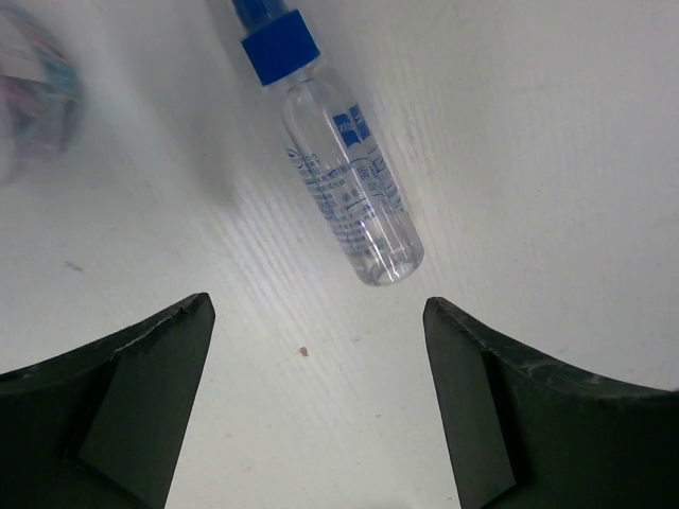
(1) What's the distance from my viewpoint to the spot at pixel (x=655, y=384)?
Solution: 269 mm
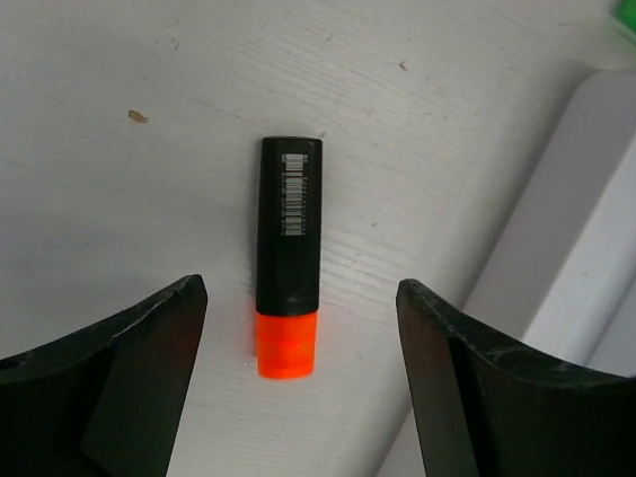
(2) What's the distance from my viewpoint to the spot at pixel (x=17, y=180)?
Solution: 157 mm
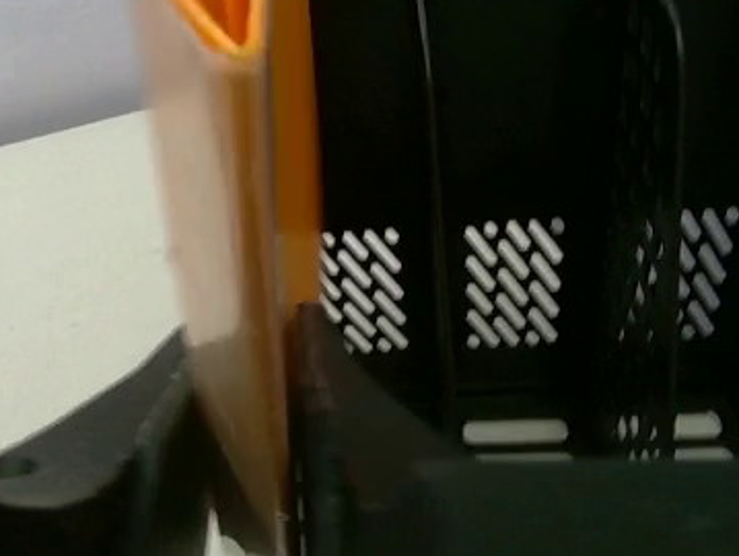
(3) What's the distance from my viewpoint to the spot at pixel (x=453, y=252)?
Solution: 412 mm
